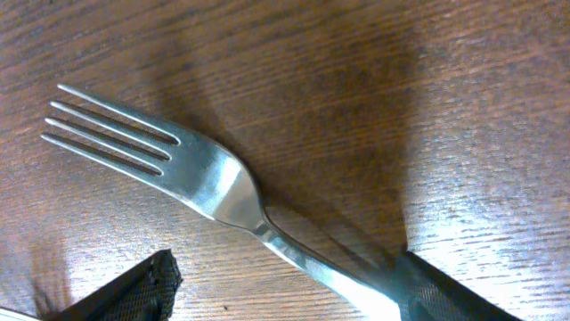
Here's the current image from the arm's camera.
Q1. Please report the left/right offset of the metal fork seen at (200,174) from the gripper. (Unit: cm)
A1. About 2.7 centimetres left, I think.

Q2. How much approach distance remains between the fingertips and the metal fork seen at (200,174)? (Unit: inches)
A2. Still 0.6 inches.

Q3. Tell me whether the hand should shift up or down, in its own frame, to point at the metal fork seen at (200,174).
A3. The gripper should go up.

